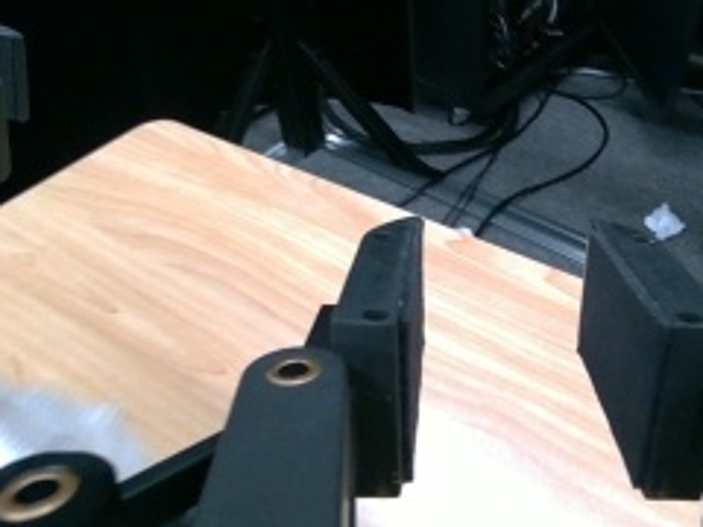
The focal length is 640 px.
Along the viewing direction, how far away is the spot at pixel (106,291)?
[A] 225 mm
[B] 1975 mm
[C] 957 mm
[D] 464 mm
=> D
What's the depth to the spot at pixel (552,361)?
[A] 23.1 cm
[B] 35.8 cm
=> B
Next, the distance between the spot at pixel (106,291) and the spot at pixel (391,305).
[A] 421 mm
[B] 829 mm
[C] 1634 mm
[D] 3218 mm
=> A
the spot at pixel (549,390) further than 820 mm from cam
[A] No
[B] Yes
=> A
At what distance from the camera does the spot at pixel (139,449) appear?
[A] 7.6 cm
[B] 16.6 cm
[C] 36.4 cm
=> C
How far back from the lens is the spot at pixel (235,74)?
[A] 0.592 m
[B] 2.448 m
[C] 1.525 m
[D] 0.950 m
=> C
